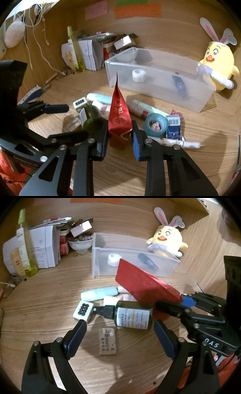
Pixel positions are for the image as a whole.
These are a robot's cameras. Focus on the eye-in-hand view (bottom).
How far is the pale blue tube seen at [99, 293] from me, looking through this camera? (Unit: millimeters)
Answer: approximately 170 millimeters
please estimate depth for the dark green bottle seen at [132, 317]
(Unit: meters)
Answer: approximately 0.116 meters
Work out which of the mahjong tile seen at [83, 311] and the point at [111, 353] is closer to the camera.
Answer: the point at [111, 353]
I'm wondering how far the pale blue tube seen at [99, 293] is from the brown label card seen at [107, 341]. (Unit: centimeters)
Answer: approximately 8.8 centimeters
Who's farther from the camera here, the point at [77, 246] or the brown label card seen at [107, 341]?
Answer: the point at [77, 246]
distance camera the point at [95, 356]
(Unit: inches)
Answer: approximately 4.2 inches
